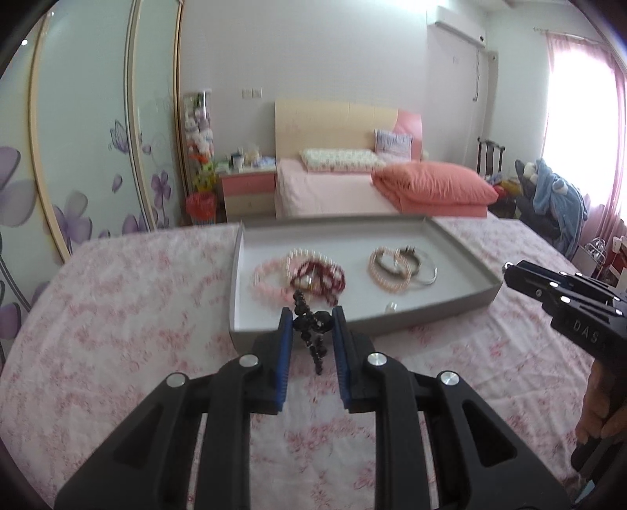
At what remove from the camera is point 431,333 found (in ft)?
0.74

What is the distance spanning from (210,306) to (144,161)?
4.864 feet

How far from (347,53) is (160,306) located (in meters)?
2.44

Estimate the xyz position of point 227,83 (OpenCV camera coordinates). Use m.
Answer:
(-0.744, -1.509, 1.617)

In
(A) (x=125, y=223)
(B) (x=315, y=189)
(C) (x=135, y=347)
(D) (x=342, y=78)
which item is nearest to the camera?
(C) (x=135, y=347)

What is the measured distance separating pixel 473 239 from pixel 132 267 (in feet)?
2.03

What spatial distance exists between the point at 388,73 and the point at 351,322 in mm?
2553

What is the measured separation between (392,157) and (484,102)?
6.077 feet

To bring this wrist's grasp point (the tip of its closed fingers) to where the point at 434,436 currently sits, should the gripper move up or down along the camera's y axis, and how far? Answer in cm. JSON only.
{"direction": "down", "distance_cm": 2.1}

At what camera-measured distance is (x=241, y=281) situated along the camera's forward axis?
28.5cm

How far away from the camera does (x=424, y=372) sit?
188 mm

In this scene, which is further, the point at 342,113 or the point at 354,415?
the point at 342,113

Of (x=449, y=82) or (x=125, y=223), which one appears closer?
(x=125, y=223)

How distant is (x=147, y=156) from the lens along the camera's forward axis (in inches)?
47.75

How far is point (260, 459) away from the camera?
0.12 metres

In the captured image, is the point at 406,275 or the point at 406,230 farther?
the point at 406,230

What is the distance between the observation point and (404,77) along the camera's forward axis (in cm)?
182.2

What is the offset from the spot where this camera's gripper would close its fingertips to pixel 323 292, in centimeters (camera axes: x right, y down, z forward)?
(1.3, 0.5, 13.3)

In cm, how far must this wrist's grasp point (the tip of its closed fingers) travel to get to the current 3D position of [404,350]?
13.4

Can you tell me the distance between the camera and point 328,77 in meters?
1.75

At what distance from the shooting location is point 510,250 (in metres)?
0.38

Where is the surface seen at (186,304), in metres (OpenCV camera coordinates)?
(-0.147, 0.056, 0.251)

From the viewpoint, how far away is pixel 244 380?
2.65 inches

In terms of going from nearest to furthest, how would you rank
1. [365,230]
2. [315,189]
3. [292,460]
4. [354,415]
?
[292,460], [354,415], [365,230], [315,189]

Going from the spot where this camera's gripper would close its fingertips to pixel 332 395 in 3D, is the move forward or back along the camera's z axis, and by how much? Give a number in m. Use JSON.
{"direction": "forward", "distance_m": 0.044}

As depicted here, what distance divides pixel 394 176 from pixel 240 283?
50.12 inches

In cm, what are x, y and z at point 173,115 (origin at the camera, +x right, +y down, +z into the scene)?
(-119.0, -120.3, 154.2)
